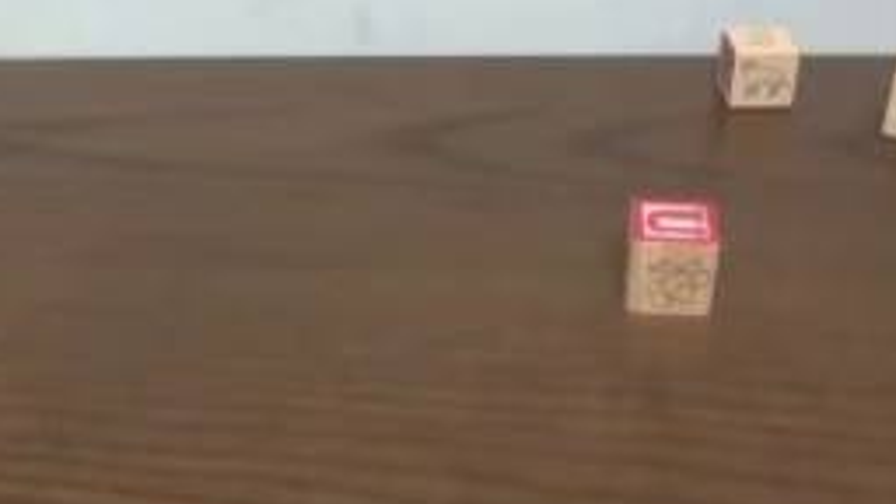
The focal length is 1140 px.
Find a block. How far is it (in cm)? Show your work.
Position in the image: (670, 225)
Endpoints: (673, 201), (673, 313)
Size in the image = 313 - 201 = 112 px
True size ≈ 4.0 cm
Depth = focal length × true size / size in the image = 1140 × 4.0 / 112 = 40.7 cm
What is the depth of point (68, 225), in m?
0.473
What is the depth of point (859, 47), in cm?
58.2
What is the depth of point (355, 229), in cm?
46.4
